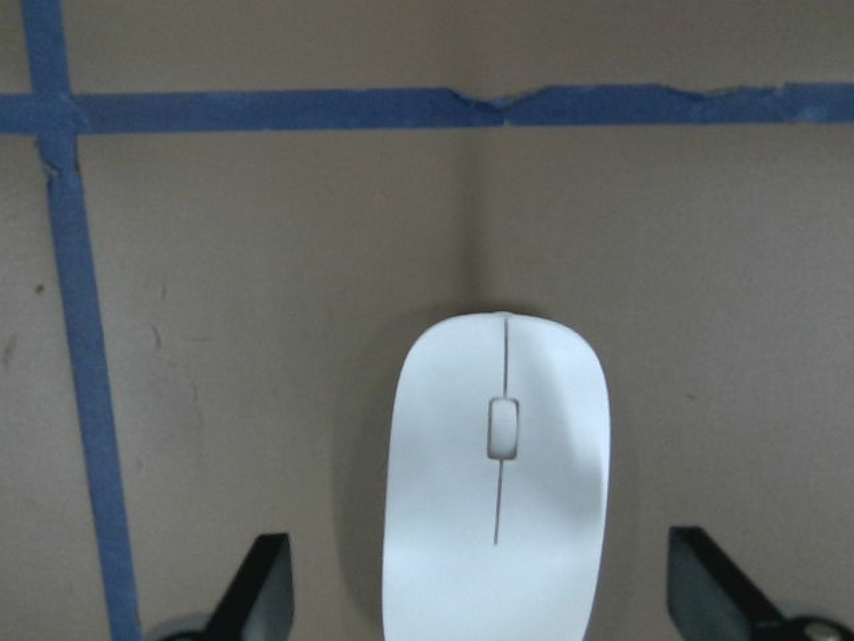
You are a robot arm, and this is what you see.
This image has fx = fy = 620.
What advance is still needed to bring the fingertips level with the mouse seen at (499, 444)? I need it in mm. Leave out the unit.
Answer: 10
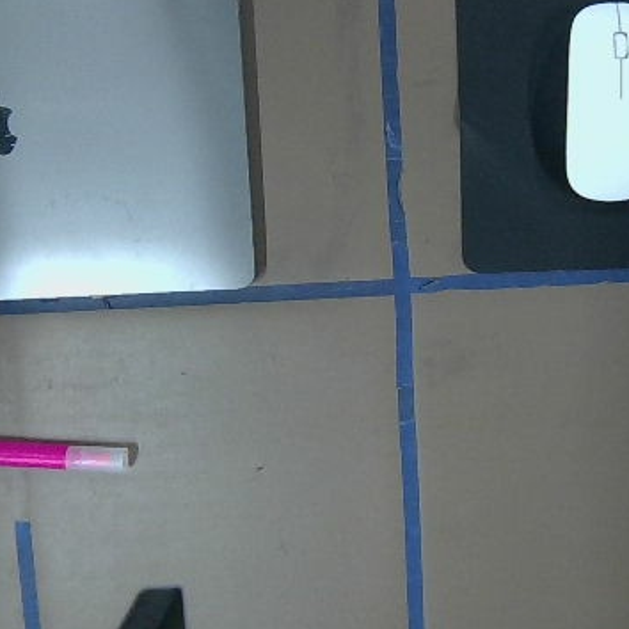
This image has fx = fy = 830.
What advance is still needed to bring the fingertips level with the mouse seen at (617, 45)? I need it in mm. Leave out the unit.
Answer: 328
